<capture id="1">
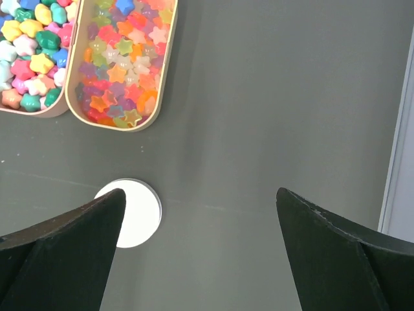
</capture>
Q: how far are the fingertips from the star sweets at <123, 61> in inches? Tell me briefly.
8.8 inches, roughly.
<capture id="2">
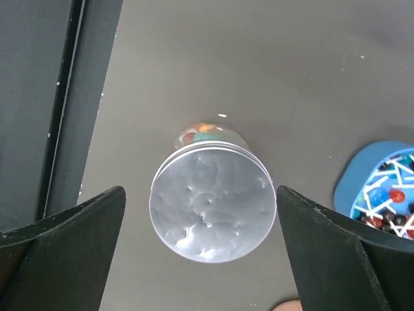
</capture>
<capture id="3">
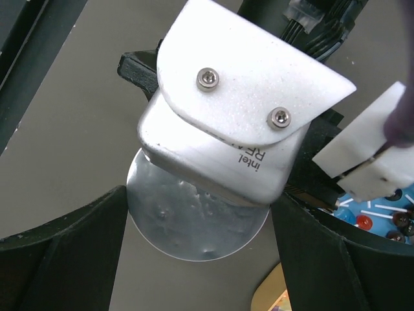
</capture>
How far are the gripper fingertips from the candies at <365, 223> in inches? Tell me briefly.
7.2 inches from the fingertips.
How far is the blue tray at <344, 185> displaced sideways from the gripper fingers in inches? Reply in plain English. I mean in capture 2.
5.7 inches to the right to line up with the blue tray at <344, 185>.
